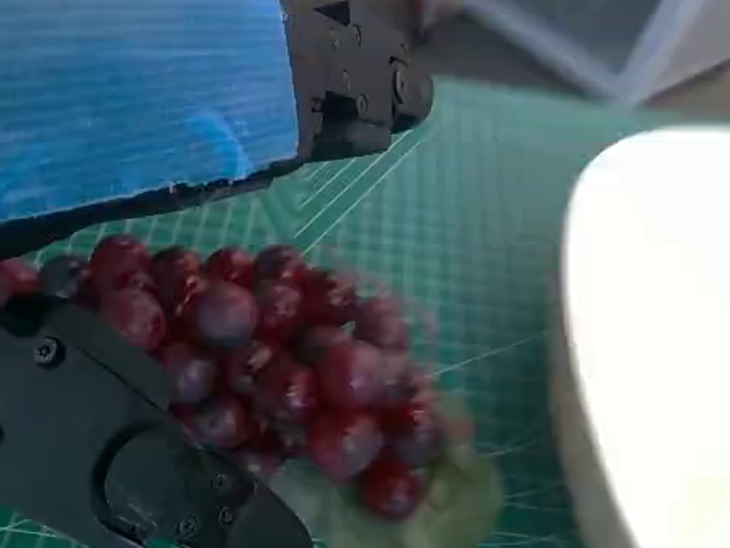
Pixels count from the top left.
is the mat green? Yes, it's green.
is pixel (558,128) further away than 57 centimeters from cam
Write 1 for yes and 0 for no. 0
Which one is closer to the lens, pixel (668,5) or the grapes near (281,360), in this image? The grapes near (281,360)
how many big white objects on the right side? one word One
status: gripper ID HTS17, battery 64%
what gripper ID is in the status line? The gripper ID is HTS17.
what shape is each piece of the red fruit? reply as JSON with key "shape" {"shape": "round"}
